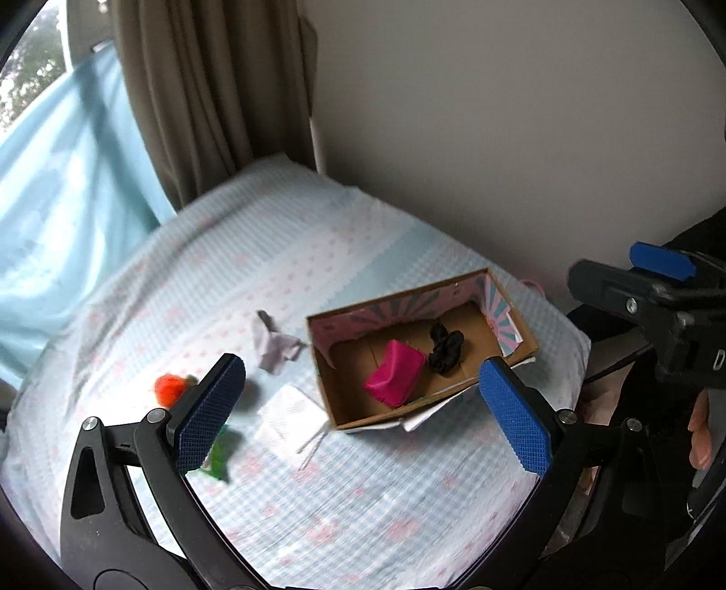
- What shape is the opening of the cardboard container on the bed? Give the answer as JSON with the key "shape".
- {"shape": "rectangular"}
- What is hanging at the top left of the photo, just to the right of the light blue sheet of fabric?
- It is a brown curtain.
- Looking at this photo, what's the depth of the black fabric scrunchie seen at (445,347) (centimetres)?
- 45.6 centimetres
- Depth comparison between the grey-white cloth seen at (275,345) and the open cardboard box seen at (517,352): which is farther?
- the grey-white cloth
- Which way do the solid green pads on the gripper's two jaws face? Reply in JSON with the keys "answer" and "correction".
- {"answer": "They face inward, towards each other", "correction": "The pads are blue, not green"}
